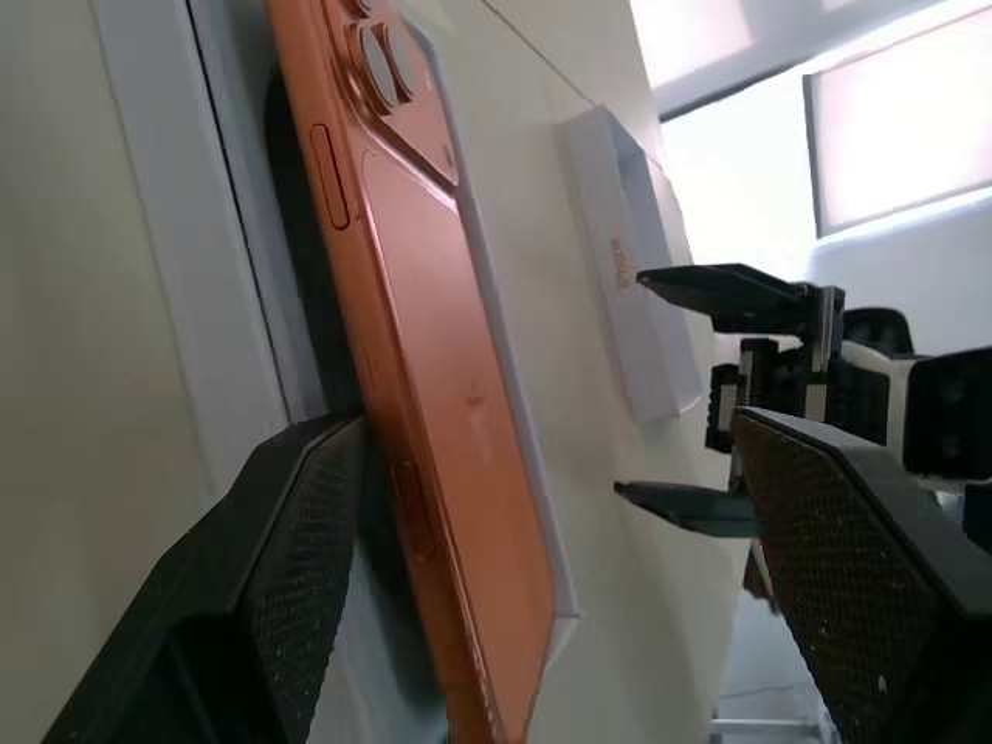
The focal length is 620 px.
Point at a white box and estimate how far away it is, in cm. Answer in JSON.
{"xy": [614, 171], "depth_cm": 38.5}
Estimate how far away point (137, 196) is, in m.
0.107
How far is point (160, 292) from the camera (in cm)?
10.6
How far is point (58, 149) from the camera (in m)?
0.099
